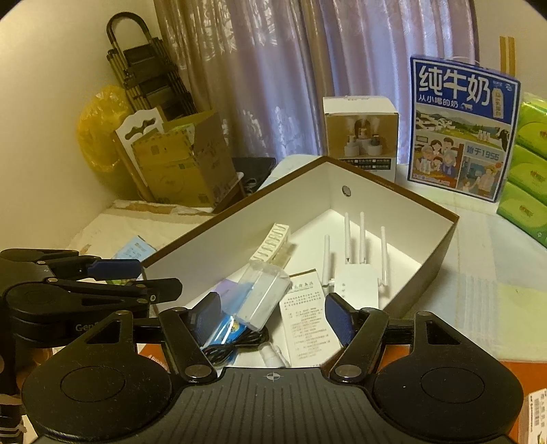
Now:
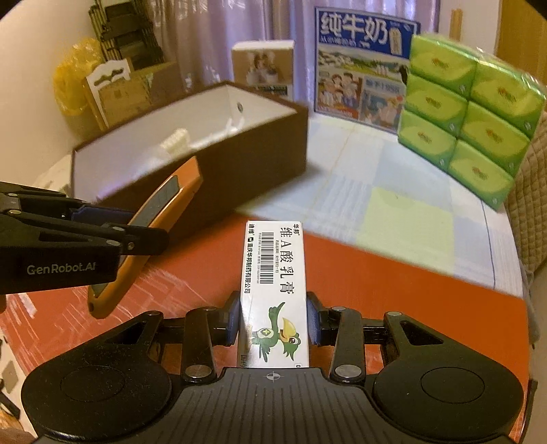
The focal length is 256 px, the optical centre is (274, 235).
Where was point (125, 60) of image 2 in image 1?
[155, 110]
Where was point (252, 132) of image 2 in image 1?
[423, 268]
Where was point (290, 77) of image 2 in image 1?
[395, 149]
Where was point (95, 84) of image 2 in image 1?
[126, 137]
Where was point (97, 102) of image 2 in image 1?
[132, 158]
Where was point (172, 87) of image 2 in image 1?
[217, 140]
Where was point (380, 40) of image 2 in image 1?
[483, 101]
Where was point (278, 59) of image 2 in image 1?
[382, 127]
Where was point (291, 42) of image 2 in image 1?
[389, 102]
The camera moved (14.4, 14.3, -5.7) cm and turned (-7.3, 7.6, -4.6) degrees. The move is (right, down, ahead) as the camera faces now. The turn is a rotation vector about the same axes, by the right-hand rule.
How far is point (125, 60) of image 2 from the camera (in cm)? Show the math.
Match in image 1: (155, 110)
Lens distortion: too large to triangulate
Estimated depth ≈ 108.7 cm
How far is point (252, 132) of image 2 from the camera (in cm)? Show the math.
Match in image 1: (423, 268)
Lens distortion: too large to triangulate
Estimated depth ≈ 30.0 cm
